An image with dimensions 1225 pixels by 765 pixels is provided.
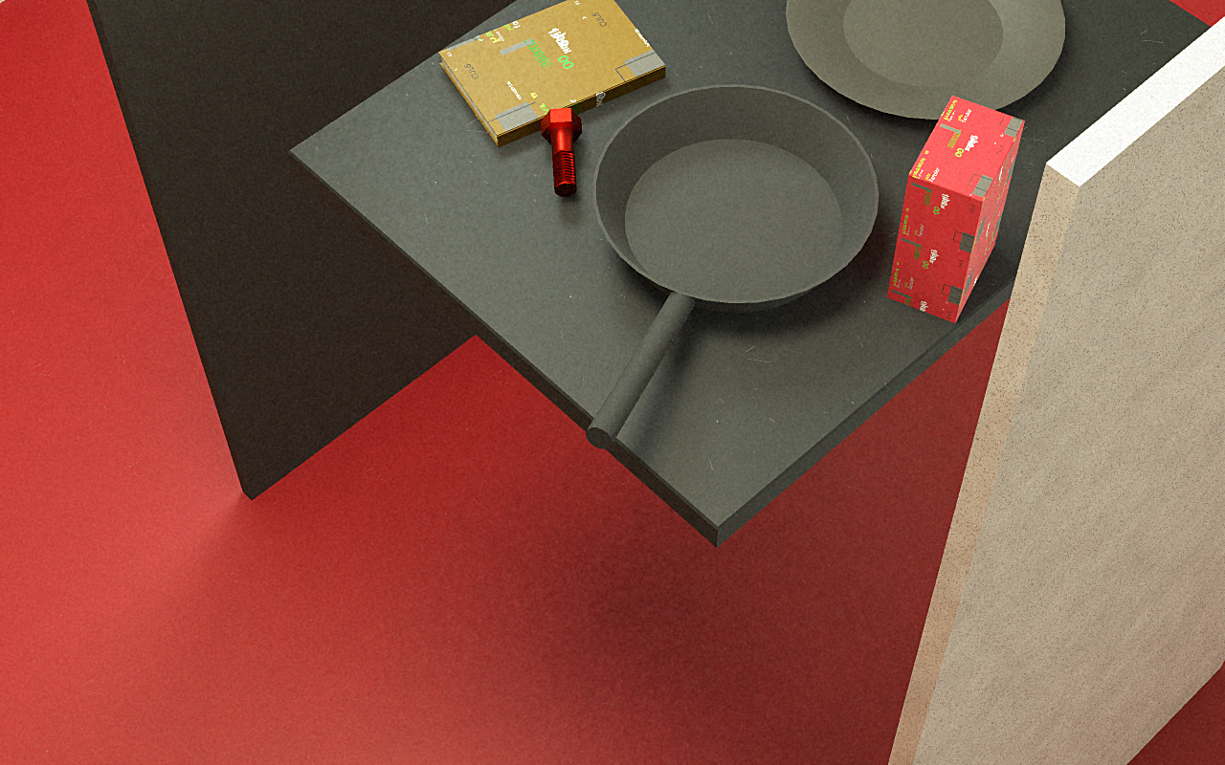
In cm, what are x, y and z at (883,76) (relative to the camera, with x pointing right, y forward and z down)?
(24.5, 175.5, -27.7)

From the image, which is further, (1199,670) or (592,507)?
(592,507)

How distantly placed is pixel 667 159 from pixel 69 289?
137.9cm

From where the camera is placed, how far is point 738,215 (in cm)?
166.4

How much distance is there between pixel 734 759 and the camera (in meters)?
2.376

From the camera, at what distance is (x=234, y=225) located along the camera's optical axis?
2.204m

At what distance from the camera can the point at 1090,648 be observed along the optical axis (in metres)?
1.688

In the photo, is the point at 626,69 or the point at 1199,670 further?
the point at 1199,670

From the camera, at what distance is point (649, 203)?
167.3 cm

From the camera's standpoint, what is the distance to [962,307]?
1604 mm

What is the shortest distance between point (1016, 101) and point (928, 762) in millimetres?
611

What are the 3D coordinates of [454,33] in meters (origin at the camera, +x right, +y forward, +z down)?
(-0.186, 2.276, -0.409)

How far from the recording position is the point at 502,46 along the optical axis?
1.765 metres

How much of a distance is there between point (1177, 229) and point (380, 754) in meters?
1.543

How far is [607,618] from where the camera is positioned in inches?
97.96

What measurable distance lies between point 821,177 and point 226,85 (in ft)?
2.308

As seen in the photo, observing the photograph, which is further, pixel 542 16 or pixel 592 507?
pixel 592 507

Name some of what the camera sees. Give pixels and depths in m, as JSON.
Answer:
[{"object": "box", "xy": [953, 207], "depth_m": 1.493}, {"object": "pan", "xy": [726, 211], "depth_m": 1.667}]
